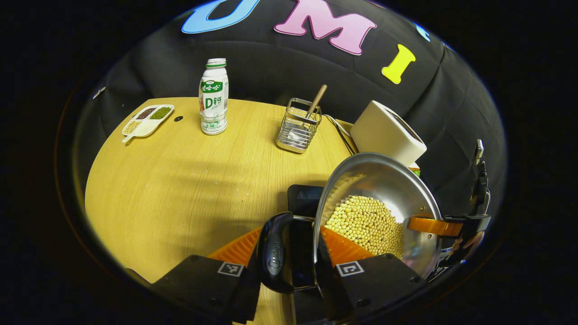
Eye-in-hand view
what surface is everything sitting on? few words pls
light wood-look tabletop
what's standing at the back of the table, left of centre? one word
bottle
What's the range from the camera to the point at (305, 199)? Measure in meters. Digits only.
0.198
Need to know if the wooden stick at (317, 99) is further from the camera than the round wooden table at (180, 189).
Yes.
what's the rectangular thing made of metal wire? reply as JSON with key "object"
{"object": "wire basket"}
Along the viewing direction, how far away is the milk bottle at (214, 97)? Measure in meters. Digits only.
0.226
